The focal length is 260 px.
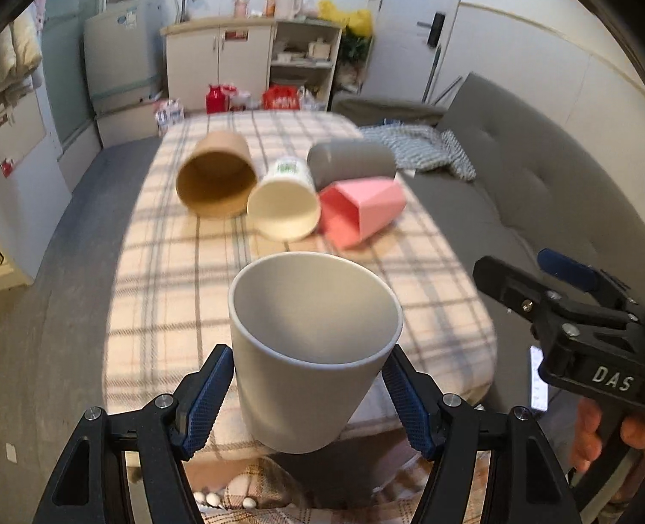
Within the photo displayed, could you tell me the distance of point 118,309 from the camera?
0.188 m

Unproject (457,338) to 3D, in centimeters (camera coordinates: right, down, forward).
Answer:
(13.8, 7.5, 23.5)

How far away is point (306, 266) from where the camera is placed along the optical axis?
130 mm

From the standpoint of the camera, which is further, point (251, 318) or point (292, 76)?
point (292, 76)

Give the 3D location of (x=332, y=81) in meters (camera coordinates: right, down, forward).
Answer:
(0.111, -1.521, 1.831)

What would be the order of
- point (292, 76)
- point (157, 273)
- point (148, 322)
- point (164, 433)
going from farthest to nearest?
1. point (292, 76)
2. point (157, 273)
3. point (148, 322)
4. point (164, 433)

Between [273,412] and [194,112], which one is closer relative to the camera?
[273,412]

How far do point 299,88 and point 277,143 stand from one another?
61.24 inches

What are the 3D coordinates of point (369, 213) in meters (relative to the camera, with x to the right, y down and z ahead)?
(0.046, -0.047, 0.249)

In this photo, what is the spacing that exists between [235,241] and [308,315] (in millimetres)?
157

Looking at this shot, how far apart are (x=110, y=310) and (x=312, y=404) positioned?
0.220 metres

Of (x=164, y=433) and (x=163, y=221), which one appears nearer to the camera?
(x=164, y=433)

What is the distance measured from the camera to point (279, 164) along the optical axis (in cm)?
27.1

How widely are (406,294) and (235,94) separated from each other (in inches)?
63.98

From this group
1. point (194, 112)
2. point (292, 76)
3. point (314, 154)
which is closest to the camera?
point (314, 154)

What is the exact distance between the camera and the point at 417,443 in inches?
2.57

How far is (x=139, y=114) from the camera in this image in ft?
4.093

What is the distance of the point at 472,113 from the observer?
86.8 cm

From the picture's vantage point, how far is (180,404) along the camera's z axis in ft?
0.213

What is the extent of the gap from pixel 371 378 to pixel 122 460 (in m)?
0.096

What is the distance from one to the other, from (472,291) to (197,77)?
1928 mm

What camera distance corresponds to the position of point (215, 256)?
0.808ft

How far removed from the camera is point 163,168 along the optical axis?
0.329 m
